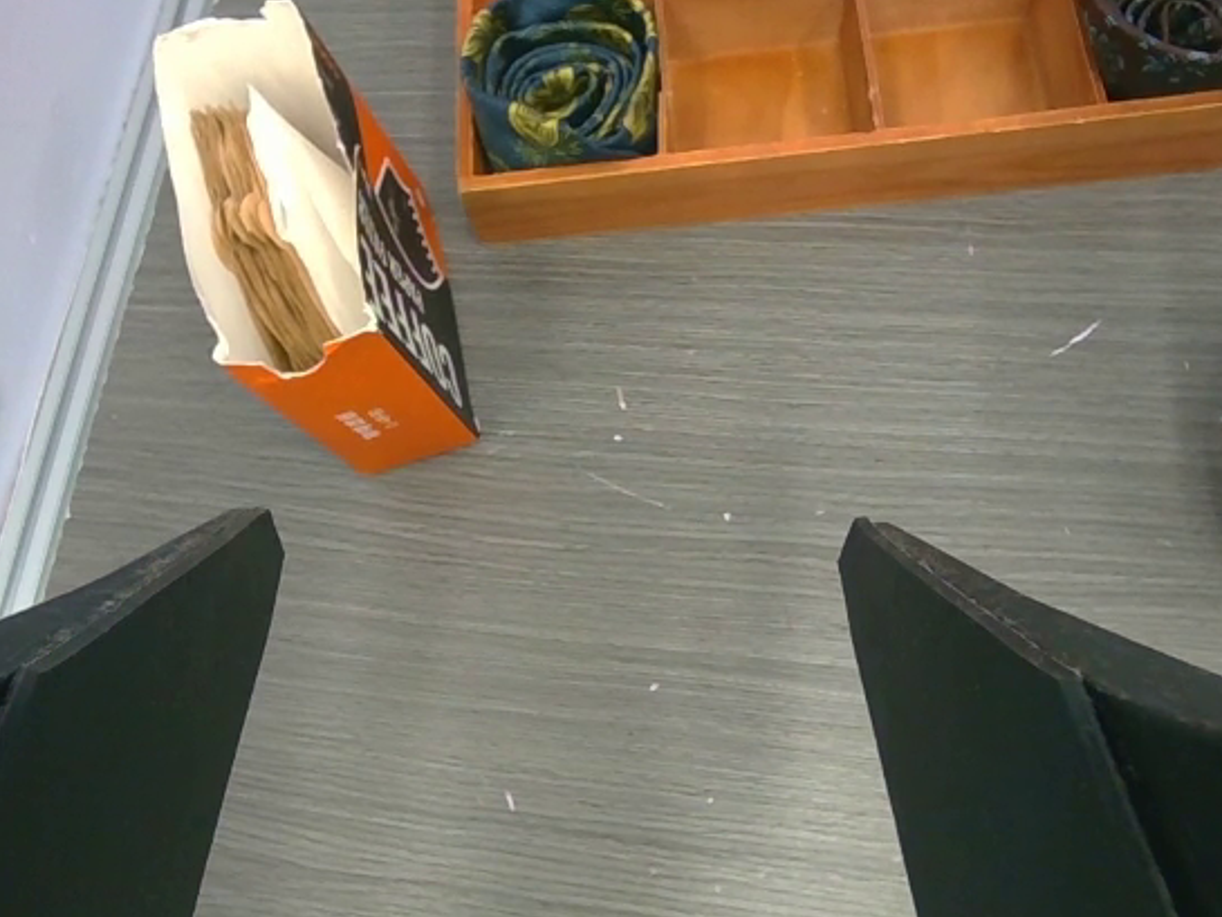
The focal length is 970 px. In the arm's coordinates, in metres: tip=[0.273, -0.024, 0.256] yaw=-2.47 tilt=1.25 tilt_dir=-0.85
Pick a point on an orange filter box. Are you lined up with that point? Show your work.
Orange filter box: at (382, 402)
Spot straight below the gripper: (641, 701)
Gap right in the image ≈ -0.085 m
Gap up in the image ≈ 0.096 m
Image right, in the arm's axes = (cos(yaw), sin(yaw)) = (cos(-2.47), sin(-2.47)) = (-0.783, -0.622)
Image up, in the arm's axes = (-sin(yaw), cos(yaw)) = (0.622, -0.783)
Move = gap right * image right + gap up * image up = -0.085 * (-0.783, -0.622) + 0.096 * (0.622, -0.783) = (0.126, -0.022) m
Target = tip + move = (0.273, -0.024) + (0.126, -0.022) = (0.399, -0.046) m
Distance to move = sqrt(0.126^2 + (-0.022)^2) = 0.128 m
Lined up (within 0.02 m)? 0.128 >= 0.02, so no
